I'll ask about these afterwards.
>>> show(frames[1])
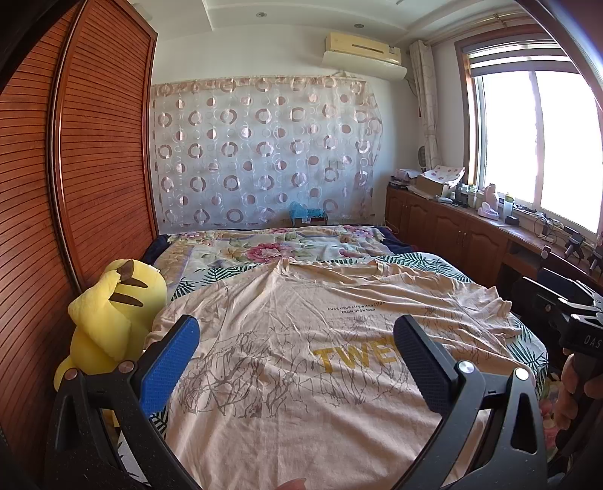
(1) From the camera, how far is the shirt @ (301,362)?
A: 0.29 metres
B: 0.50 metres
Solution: A
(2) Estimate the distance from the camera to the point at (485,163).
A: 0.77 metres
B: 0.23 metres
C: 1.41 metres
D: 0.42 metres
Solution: C
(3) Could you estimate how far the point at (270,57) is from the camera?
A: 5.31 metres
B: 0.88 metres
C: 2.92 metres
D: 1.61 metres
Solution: D
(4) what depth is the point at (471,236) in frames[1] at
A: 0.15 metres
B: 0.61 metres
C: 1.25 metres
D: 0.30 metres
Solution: C
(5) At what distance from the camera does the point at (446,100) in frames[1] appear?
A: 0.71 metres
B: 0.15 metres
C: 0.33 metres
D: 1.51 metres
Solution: D
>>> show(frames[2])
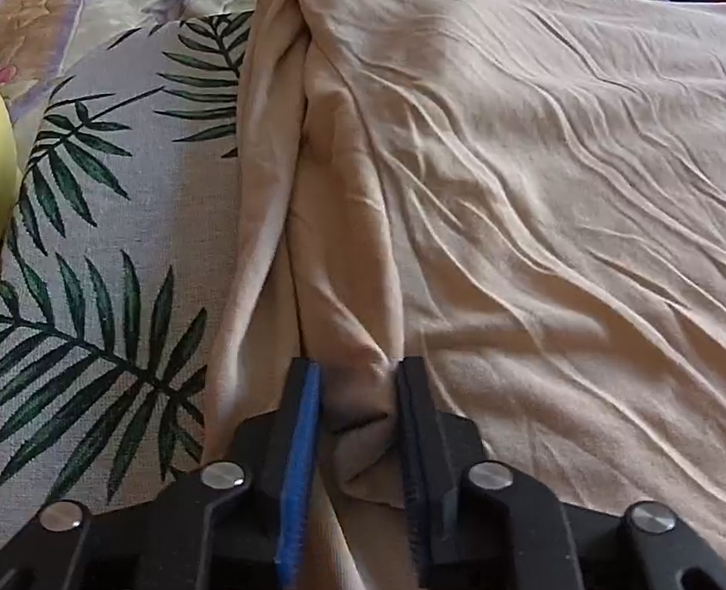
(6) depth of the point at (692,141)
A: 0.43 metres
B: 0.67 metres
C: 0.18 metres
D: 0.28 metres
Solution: C
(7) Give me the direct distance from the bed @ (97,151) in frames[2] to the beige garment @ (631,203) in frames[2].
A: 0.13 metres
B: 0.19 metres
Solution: B
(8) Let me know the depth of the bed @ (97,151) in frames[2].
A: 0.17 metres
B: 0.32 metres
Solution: A
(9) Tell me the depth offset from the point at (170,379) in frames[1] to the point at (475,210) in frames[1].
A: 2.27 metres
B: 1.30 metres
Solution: B
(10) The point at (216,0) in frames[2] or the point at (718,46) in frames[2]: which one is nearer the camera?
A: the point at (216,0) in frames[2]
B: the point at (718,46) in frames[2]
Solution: B
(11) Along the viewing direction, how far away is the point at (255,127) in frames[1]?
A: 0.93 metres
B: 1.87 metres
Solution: B
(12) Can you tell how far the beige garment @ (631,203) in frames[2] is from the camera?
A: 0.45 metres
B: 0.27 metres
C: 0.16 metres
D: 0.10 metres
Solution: C
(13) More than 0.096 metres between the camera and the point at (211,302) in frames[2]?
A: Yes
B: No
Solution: A
